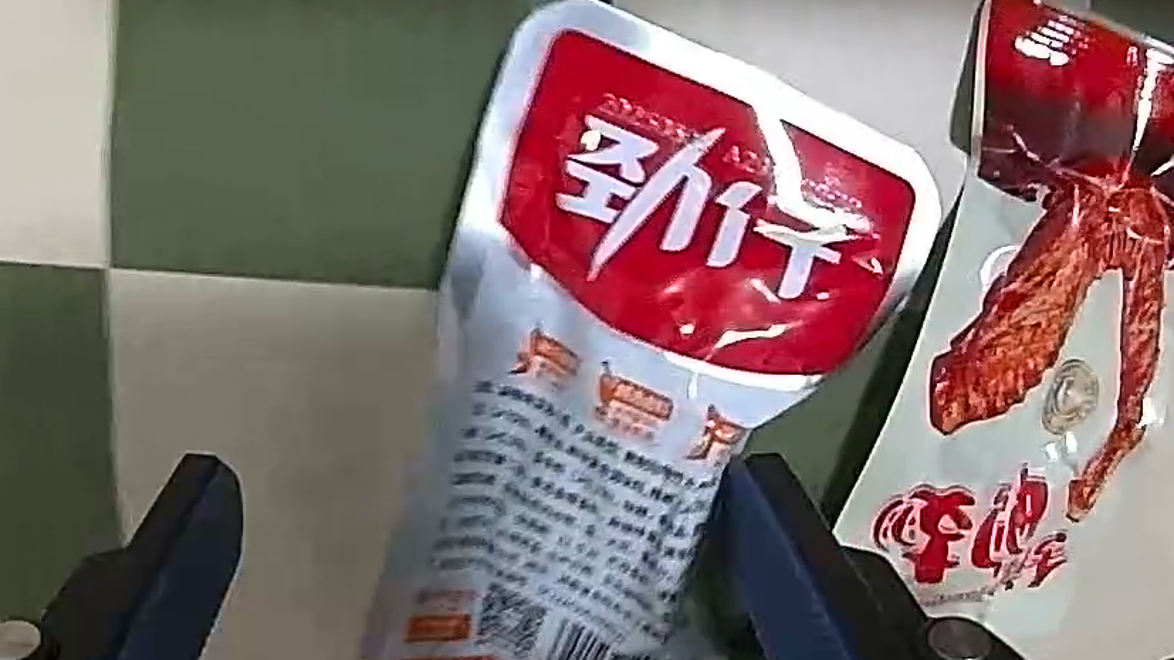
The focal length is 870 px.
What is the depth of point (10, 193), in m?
0.14
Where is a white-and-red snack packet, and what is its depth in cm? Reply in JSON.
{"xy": [1098, 209], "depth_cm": 11.5}
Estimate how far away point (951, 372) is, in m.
0.12
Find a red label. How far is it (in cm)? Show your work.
Pixel: (649, 189)
Edges: (645, 343), (746, 104)
Size in pixels = √((746 - 645)² + (343 - 104)²) = 259 px
Physical size ≈ 3.7 cm
Distance from the camera = focal length × physical size / size in pixels = 870 × 3.7 / 259 = 12.4 cm
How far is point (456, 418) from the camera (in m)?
0.12
